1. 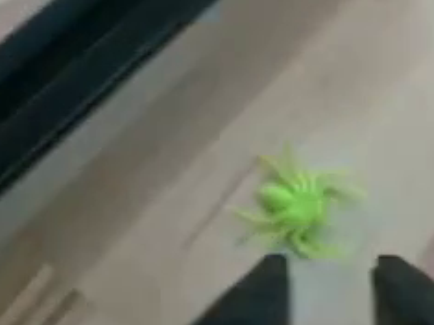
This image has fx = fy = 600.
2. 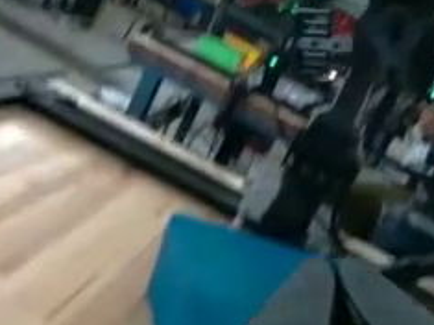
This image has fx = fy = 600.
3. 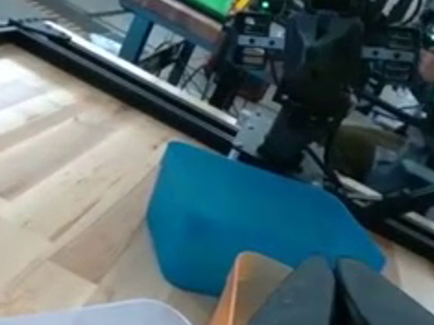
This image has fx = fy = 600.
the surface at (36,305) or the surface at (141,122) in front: the surface at (36,305)
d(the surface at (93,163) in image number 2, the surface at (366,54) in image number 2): 356 mm
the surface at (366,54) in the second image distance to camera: 497 mm
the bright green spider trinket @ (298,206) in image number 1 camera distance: 152 mm
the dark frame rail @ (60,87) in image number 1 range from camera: 136 mm
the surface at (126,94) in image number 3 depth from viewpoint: 777 mm
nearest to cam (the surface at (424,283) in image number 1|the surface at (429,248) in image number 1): the surface at (424,283) in image number 1
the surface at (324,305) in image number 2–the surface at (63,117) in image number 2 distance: 727 mm
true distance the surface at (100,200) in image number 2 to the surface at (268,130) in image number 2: 1162 mm
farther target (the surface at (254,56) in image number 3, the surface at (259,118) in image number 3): the surface at (259,118) in image number 3
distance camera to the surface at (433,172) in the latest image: 2043 mm
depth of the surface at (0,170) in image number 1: 135 mm
